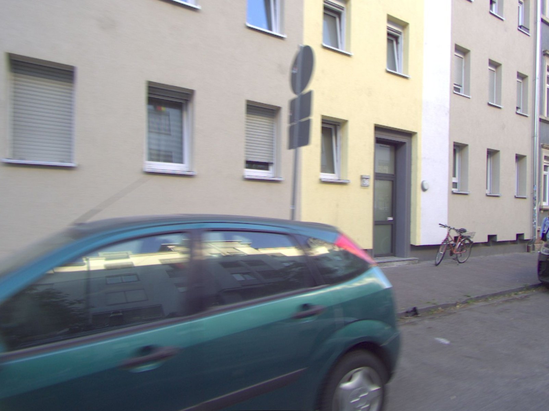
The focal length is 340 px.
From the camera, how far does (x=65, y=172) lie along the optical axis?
4.87 meters

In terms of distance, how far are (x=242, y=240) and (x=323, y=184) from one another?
18.0ft

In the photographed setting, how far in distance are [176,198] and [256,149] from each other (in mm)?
1943

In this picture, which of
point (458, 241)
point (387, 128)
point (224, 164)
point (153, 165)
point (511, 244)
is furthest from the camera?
point (511, 244)

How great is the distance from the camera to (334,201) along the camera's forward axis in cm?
756

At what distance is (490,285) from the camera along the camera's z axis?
22.1 feet

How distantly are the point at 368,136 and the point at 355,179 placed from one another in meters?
1.07

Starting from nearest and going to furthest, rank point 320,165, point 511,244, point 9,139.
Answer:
1. point 9,139
2. point 320,165
3. point 511,244

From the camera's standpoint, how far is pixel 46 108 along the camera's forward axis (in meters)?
4.95

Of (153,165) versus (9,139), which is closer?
(9,139)

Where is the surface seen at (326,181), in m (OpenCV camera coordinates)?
(1.13, -0.50, 7.42)

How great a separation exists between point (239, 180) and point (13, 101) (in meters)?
3.55

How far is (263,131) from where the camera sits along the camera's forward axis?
22.5ft

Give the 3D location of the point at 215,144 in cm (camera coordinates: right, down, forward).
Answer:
(-106, -105, 608)

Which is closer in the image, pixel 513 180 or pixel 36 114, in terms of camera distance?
pixel 36 114

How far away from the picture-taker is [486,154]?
1140cm

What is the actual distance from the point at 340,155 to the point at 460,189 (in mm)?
4375

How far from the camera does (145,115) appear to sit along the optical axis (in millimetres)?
5949

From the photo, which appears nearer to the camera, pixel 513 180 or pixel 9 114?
pixel 9 114

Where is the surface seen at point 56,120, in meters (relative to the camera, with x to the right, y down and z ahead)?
(-3.28, -1.23, 5.05)

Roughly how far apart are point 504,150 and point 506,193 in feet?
4.51

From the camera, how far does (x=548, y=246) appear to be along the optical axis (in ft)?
21.1

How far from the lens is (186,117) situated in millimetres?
6092
